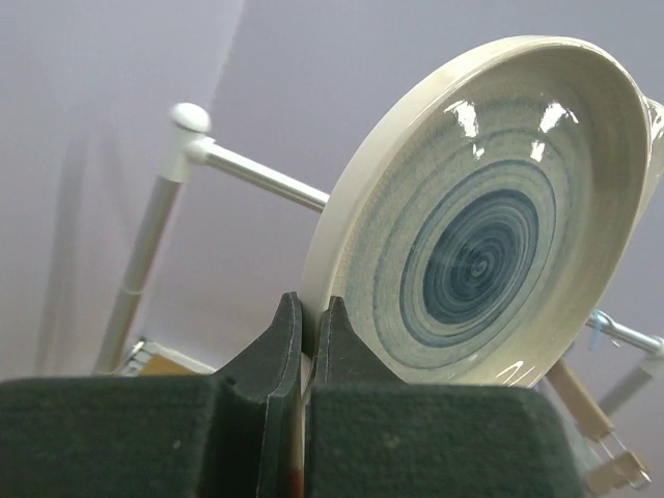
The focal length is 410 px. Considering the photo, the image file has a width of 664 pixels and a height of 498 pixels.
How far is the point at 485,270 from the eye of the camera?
0.192 metres

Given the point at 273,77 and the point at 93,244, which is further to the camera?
the point at 273,77

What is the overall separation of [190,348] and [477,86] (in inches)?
32.92

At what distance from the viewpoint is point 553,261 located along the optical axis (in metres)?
0.219

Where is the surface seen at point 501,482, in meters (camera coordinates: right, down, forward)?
(0.012, 0.016, 0.029)

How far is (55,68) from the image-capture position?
0.284 m

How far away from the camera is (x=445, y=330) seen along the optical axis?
0.642ft

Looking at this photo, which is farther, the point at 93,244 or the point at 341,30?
the point at 341,30

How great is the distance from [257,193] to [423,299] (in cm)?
54.2

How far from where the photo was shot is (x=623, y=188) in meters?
0.201

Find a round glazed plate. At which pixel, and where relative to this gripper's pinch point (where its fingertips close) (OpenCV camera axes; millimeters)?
[477, 238], offset (70, -26, 32)

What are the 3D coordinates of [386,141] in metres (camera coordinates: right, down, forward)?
(0.015, -0.032, 0.114)

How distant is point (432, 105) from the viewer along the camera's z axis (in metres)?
0.111

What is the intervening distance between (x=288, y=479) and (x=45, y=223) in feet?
1.247

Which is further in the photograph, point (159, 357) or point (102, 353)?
point (159, 357)

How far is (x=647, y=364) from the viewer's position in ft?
1.606

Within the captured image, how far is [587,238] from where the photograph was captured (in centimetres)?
21.7

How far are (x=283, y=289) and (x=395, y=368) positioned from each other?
0.587 meters
